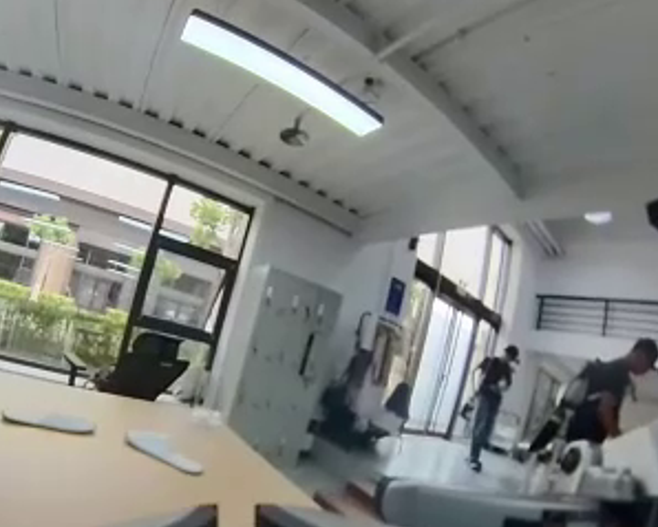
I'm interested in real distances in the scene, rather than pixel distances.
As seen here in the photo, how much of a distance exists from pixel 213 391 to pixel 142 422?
2119mm

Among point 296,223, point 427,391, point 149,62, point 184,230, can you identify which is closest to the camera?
point 149,62

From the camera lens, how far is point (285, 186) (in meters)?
3.429

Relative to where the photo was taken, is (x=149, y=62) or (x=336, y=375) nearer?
(x=149, y=62)

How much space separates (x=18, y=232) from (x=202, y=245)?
5.967ft

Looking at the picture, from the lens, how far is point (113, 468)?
53.5 centimetres

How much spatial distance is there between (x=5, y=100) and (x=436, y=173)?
12.163 ft

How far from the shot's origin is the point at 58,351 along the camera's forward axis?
2.287 metres

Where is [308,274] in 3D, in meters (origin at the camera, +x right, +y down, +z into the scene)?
(-0.221, 0.117, 3.648)

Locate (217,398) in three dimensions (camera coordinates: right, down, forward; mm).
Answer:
(-993, 1242, 2750)

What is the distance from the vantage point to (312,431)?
3.481 metres

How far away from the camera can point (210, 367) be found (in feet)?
10.217

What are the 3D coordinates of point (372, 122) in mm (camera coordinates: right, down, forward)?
(262, -795, 1931)

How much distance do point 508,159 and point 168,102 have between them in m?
2.632

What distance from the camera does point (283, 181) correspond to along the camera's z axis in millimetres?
3413

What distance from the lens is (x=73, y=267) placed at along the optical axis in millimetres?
2480

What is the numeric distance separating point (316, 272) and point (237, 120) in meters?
1.777

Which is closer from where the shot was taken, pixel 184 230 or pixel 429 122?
pixel 429 122

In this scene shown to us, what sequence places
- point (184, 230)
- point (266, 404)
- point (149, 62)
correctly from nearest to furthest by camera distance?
point (149, 62), point (266, 404), point (184, 230)

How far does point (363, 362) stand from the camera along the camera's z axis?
3.616 metres

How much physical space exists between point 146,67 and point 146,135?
679 millimetres

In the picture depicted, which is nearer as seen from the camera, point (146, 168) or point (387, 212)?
point (146, 168)

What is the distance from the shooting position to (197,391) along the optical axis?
2.817 meters
